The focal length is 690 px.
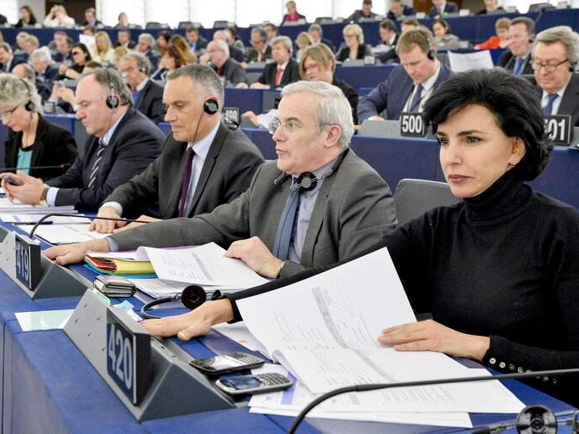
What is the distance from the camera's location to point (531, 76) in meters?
3.89

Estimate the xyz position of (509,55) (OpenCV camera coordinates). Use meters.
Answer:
(2.23, -1.64, 7.03)

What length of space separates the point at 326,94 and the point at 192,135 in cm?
77

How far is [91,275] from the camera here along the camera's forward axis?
5.44 feet

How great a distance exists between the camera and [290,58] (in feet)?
26.0

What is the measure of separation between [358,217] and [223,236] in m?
0.47

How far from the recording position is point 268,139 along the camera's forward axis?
4298 mm

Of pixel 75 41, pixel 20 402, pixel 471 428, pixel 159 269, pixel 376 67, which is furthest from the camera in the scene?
pixel 75 41

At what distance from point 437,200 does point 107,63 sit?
862 centimetres

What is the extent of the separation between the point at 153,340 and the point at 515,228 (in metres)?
0.69

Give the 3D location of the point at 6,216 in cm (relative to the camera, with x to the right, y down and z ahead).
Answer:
(-101, 0, 248)

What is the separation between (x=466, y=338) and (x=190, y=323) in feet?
1.54

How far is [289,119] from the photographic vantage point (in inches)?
76.7

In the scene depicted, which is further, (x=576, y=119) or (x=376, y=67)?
(x=376, y=67)

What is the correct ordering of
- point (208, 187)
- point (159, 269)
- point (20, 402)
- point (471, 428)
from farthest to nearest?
point (208, 187) > point (159, 269) > point (20, 402) > point (471, 428)

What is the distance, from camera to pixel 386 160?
12.1 feet

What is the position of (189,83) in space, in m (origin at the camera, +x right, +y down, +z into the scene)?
(-0.38, -0.50, 2.61)

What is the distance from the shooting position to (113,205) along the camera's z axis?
259 centimetres

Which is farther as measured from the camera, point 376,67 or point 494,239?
point 376,67

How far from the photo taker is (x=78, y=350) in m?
1.13

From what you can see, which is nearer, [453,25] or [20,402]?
[20,402]

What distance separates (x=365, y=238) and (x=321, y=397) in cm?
102

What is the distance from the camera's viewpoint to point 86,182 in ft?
10.6
